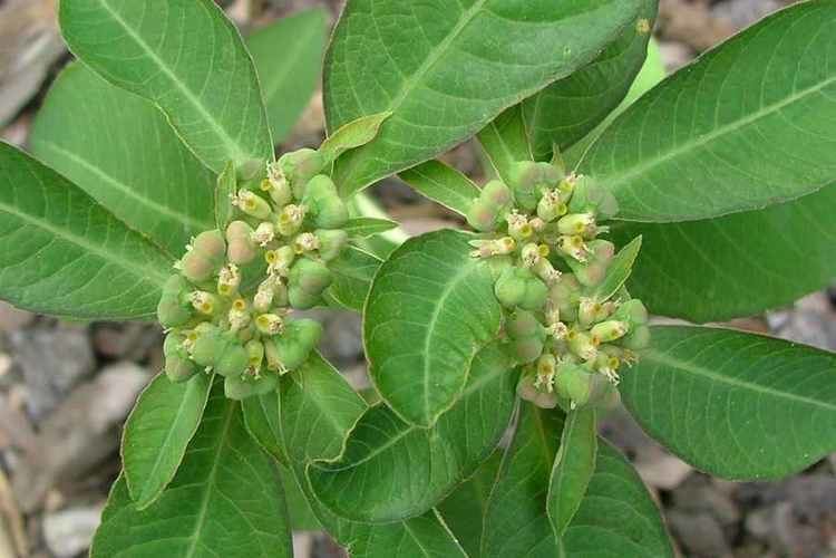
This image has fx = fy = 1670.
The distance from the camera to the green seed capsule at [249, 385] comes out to 6.6 in.
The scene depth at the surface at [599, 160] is 7.2 in.
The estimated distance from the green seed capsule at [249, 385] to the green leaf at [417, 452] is 0.7 in.
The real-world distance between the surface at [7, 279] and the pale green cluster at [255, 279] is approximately 1.0 in.
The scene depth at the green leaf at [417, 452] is 6.6 in.
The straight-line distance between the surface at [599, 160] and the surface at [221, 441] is 2.0 in.
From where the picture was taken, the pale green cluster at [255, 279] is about 6.7 in away.
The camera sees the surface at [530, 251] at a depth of 6.5 in.
